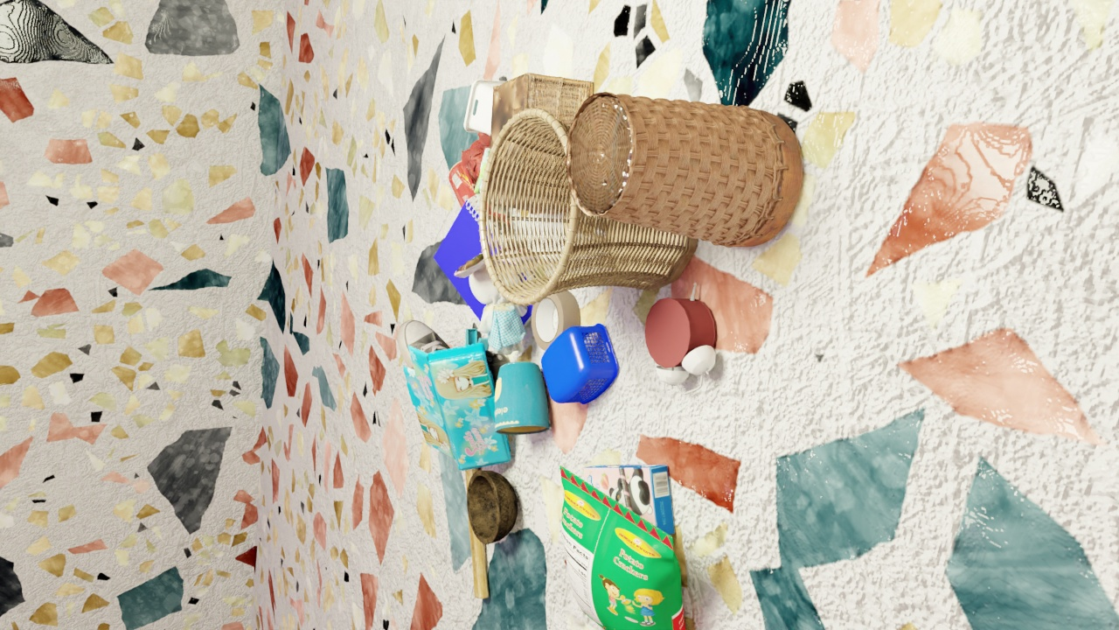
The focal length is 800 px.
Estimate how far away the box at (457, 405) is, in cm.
131.5
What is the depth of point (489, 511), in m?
1.32
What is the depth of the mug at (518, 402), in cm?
126.6
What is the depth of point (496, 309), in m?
1.20
